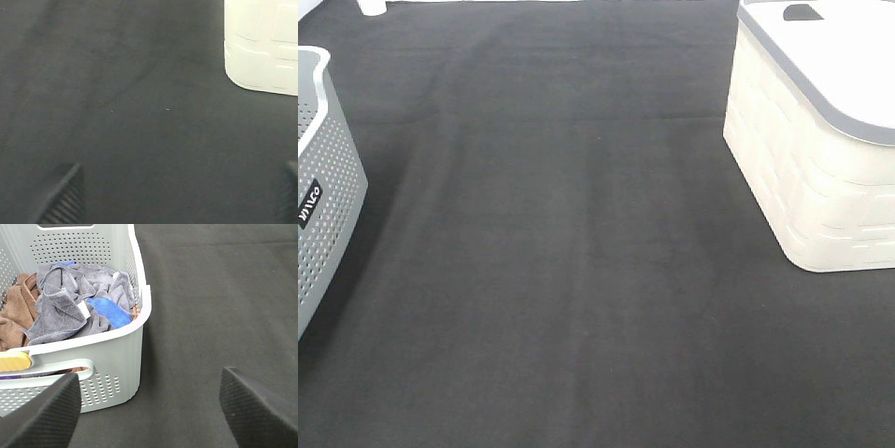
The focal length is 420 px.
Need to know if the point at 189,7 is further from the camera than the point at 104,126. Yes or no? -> yes
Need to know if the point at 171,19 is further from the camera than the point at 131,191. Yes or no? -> yes
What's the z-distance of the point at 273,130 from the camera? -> 16.6 inches
